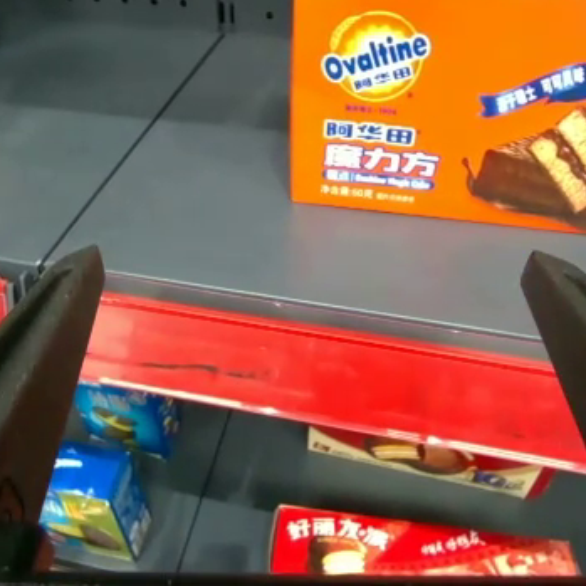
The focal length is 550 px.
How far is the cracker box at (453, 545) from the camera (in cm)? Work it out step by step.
Real size ≈ 24.7 cm
Opposite edges: (273, 539), (570, 549)
Apparent size = √((570 − 273)² + (549 − 539)²) = 297 px
Depth = focal length × real size ÷ apparent size = 550 × 24.7 ÷ 297 = 45.7 cm
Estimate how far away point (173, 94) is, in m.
0.359
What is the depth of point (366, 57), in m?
0.216
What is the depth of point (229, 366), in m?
0.229
